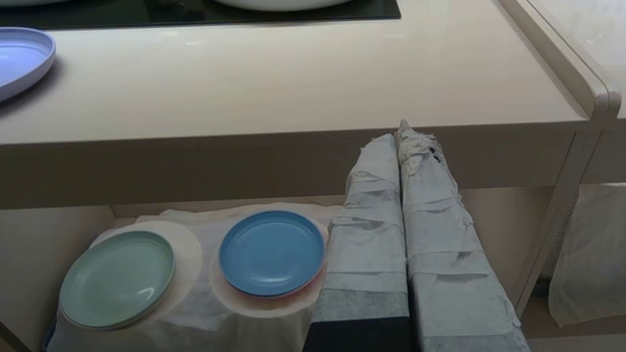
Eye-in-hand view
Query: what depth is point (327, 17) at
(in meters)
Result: 0.640 meters from the camera.
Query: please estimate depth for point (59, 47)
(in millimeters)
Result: It's about 620 millimeters away.
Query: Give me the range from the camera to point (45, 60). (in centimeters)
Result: Approximately 53.8 centimeters.
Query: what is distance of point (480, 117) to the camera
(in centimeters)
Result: Close to 43.2 centimeters.
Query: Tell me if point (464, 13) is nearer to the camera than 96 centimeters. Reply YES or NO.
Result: YES
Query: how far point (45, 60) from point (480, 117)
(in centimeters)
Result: About 49.3 centimeters apart.
